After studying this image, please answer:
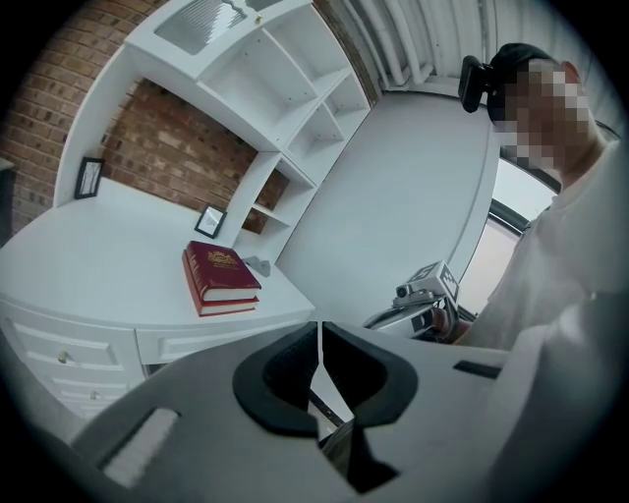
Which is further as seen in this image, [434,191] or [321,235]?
[321,235]

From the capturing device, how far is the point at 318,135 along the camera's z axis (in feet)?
2.642

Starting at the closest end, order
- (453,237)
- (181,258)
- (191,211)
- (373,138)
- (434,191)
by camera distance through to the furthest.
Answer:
(181,258) < (191,211) < (453,237) < (434,191) < (373,138)

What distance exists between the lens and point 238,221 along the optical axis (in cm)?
60.7

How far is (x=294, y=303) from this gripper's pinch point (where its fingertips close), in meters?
0.520

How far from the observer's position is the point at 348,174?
108.5 cm

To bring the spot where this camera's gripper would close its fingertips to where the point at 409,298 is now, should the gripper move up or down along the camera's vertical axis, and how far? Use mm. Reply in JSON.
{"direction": "down", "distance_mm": 27}

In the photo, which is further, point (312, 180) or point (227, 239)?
point (312, 180)

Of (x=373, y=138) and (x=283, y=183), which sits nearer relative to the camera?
(x=283, y=183)

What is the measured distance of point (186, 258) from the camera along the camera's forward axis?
358 millimetres

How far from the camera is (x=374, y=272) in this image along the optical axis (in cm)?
84.9

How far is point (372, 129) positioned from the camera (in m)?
1.054

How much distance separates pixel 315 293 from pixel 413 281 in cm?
86.3

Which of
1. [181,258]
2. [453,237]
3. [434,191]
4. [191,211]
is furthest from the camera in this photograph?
[434,191]

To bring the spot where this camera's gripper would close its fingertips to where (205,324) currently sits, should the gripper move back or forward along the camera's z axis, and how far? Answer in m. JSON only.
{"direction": "forward", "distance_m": 0.162}

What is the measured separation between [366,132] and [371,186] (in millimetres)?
602

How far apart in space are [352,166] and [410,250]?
0.776 m

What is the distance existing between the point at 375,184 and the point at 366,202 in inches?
6.14

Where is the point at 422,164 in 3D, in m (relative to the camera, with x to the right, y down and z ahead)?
(0.697, -0.561, 0.797)

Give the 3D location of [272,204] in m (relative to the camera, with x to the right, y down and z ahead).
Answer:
(-0.303, -0.295, 0.964)

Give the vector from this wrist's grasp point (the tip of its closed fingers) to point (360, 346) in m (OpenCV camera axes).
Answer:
(0.013, -0.005, -0.046)

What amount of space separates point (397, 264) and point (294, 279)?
0.747 m

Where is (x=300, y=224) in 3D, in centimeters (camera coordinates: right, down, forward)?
(-14.5, -20.1, 123.1)

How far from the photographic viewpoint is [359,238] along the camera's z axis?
0.943 meters

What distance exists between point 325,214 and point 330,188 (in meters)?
0.234

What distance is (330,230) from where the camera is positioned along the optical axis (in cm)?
106.8

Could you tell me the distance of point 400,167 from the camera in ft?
2.867
